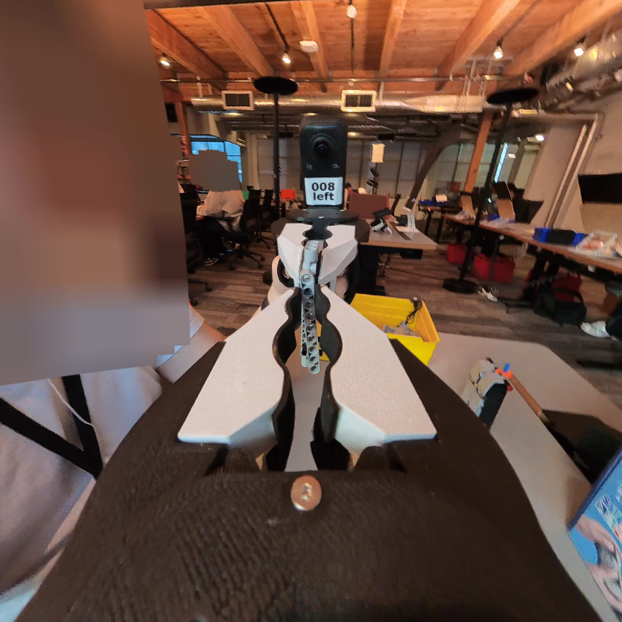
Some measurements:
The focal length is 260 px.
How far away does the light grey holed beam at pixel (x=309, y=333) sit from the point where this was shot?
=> 16 cm.
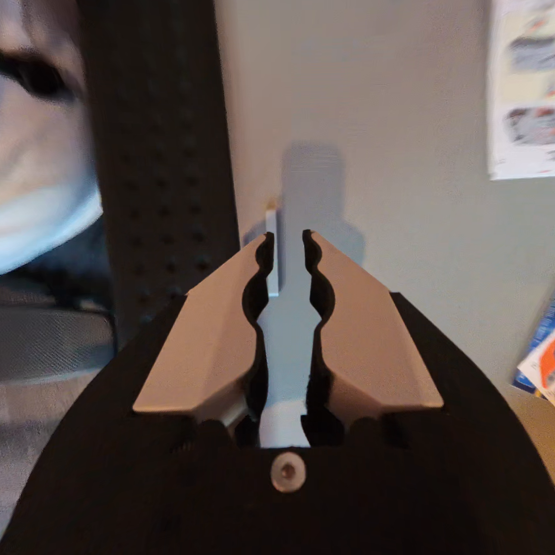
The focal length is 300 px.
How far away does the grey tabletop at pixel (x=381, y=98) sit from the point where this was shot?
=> 23 cm.
